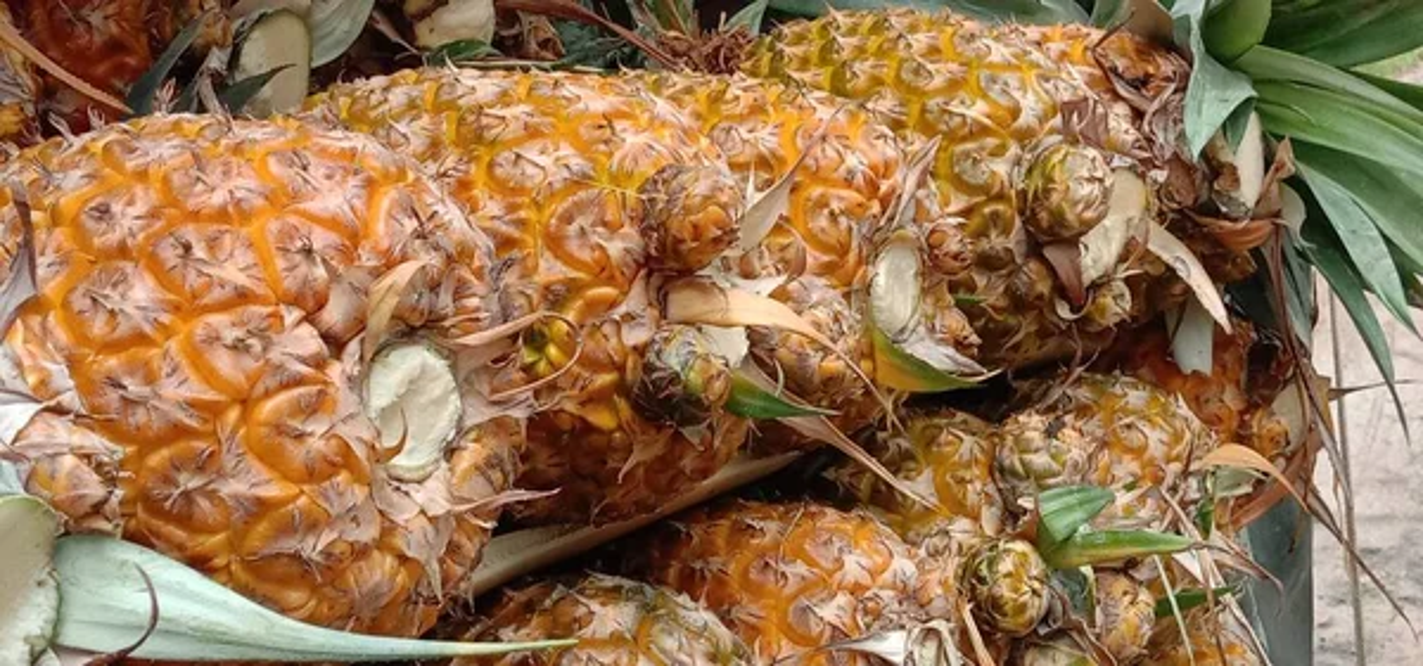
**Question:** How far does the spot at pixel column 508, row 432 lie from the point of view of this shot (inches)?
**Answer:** About 23.8 inches.

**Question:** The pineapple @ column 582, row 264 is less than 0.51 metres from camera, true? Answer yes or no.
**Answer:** no

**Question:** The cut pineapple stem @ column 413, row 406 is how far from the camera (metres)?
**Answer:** 0.580 metres.

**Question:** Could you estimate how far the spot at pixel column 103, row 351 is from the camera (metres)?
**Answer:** Roughly 0.540 metres from the viewpoint.

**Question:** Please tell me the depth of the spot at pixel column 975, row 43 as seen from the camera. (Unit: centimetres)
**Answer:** Depth: 84.0 centimetres.

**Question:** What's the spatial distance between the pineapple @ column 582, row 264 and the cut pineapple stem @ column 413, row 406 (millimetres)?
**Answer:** My estimate is 85 millimetres.

